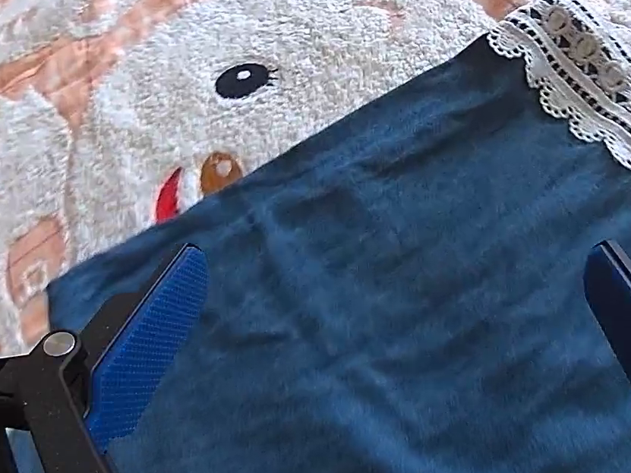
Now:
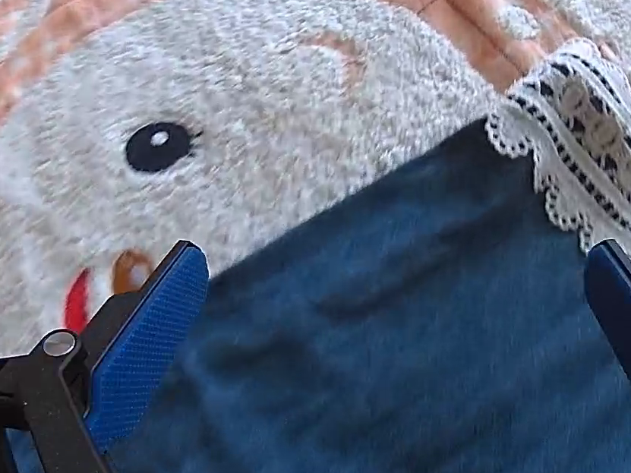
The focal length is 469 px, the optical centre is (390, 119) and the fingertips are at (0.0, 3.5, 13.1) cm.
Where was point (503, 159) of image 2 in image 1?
[502, 60]
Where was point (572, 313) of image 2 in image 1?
[564, 182]
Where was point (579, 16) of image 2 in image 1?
out of view
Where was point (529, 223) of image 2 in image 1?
[528, 112]
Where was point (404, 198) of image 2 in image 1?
[429, 93]
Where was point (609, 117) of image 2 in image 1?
[588, 34]
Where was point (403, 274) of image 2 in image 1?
[427, 142]
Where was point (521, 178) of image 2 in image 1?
[517, 76]
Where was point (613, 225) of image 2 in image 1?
[598, 116]
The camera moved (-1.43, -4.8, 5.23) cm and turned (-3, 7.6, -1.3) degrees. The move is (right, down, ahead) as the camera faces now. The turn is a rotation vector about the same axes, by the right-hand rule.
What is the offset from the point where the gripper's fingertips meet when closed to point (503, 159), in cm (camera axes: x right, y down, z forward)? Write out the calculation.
Same point in image 1: (502, 60)
Lens distortion: small
With the camera's turn undone = (502, 60) rotated by (3, -7.6, 1.3) degrees = (440, 38)
Shift in y = 38 - 159 = -121 px
Pixels from centre = 38 - 119 = -81 px
Depth = (focal length * move down - pixels from centre * move ahead) / shift = (469 * (-4.8) - (-81) * 5.23) / (-121) = (-2251.2 - (-423.63)) / (-121) = -1827.57 / (-121) = 15.1 cm
Right of the camera = (x - centre x) * depth / focal length = (503 - 390) * 15.1 / 469 = 3.6 cm
Down from the camera = (y - centre y) * depth / focal length = (159 - 119) * 15.1 / 469 = 1.3 cm
Offset = (right, down, depth) - fingertips = (3.6, 1.3, 15.1) - (0.0, 3.5, 13.1) = (3.6, -2.2, 2.0) cm
Would the fingertips close on that exact spot? no
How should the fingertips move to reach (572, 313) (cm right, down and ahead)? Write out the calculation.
Same point in image 1: (564, 182)
Lens distortion: too large to triangulate
Depth by eye ≈ 13.6 cm
Right of the camera ≈ 5.9 cm
Down from the camera ≈ 6.3 cm
Offset = (right, down, depth) - fingertips = (5.9, 6.3, 13.6) - (0.0, 3.5, 13.1) = (5.9, 2.8, 0.5) cm
Would the fingertips close on that exact spot? no
